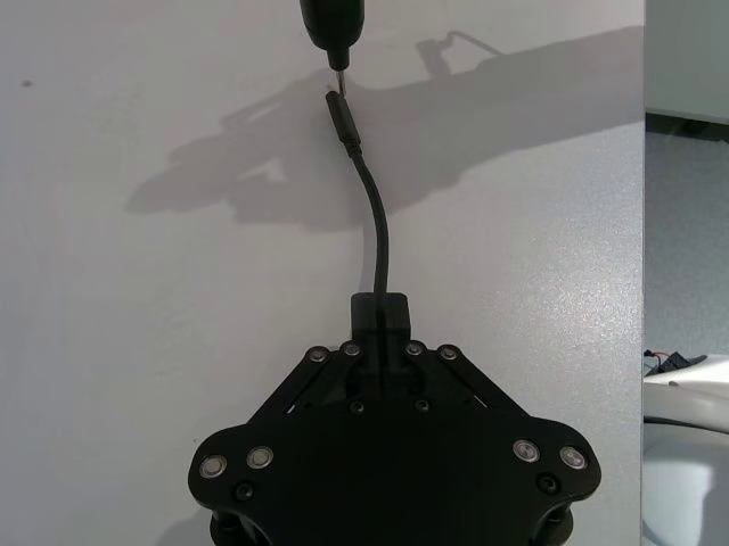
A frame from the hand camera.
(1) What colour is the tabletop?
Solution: The tabletop is a pale grey or white.
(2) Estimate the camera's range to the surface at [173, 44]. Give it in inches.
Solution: 9.7 inches.
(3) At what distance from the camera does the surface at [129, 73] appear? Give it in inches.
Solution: 9.4 inches.
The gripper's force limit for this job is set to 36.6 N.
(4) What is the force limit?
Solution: 36.6 N
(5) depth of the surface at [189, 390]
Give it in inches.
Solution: 6.9 inches.
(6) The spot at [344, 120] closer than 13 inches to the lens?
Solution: Yes.
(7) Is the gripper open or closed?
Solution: The gripper's jaws are closed together around a thin cable.
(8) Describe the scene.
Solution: A black gripper reaches over a pale table, with a thin dark cable extending from its jaws. The cable's end is near the metal tip of another dark object at the top, and a large shadow falls across the table. Part of the floor and some white items are visible on the right.
